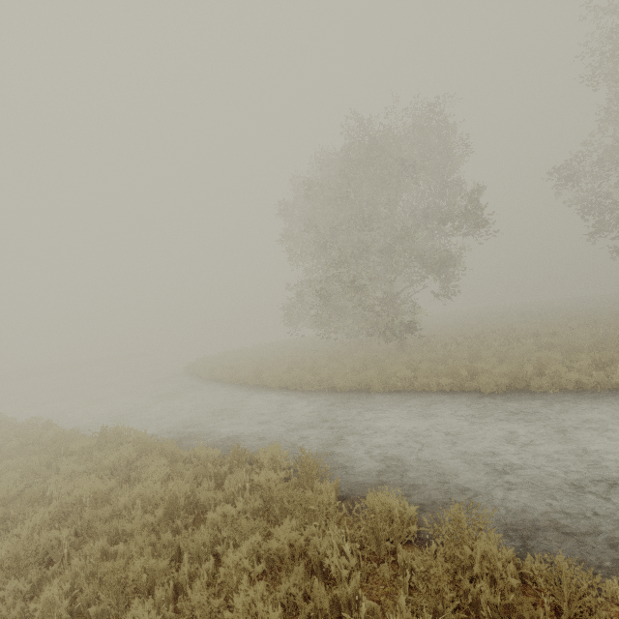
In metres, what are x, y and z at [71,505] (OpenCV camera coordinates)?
(-4.68, 3.84, 6.07)

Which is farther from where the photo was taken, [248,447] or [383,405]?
[383,405]

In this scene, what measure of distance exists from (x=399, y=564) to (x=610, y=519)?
3.14m

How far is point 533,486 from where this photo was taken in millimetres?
5215

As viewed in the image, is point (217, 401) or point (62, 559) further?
point (217, 401)

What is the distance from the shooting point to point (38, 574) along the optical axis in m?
4.63

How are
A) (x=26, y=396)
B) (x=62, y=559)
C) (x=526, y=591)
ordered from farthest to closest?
(x=26, y=396), (x=62, y=559), (x=526, y=591)

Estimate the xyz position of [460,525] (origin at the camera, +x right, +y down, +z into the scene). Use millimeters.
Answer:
(1786, 2551, 3652)

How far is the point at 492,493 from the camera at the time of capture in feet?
16.9

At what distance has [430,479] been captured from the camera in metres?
5.80

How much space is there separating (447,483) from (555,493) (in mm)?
1598

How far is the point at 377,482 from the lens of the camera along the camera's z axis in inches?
232

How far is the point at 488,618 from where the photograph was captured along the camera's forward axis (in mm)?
3018

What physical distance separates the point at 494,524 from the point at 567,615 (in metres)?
1.44

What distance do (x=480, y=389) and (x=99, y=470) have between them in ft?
36.8

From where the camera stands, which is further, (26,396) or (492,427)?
(26,396)

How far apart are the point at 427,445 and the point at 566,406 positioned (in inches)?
167

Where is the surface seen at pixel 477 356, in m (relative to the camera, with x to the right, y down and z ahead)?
(7.10, 1.99, 13.10)

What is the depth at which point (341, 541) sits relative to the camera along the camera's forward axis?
401 cm

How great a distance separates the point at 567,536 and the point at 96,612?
596cm

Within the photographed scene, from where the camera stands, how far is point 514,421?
7848 mm

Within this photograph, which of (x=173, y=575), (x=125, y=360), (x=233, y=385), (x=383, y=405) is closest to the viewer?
(x=173, y=575)

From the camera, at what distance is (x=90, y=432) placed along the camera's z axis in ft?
39.1
